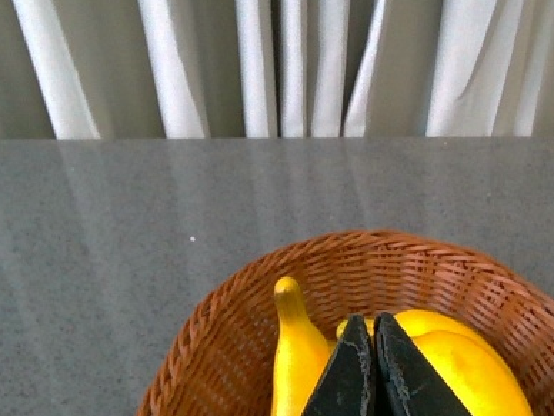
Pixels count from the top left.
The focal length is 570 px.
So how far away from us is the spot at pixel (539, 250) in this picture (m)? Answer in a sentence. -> The z-distance from the camera to the spot at pixel (539, 250) is 0.476 m.
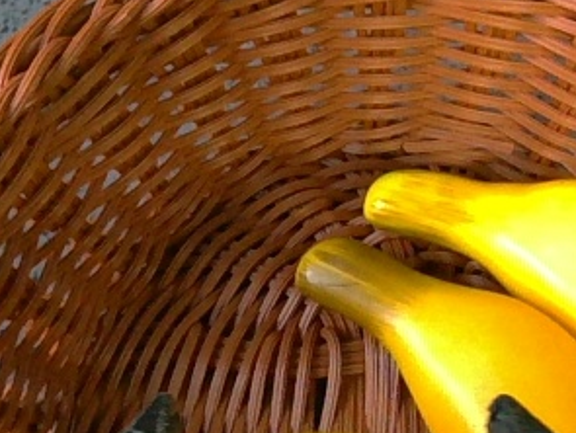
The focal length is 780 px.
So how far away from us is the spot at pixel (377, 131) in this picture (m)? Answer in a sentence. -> The z-distance from the camera to the spot at pixel (377, 131) is 0.201 m.
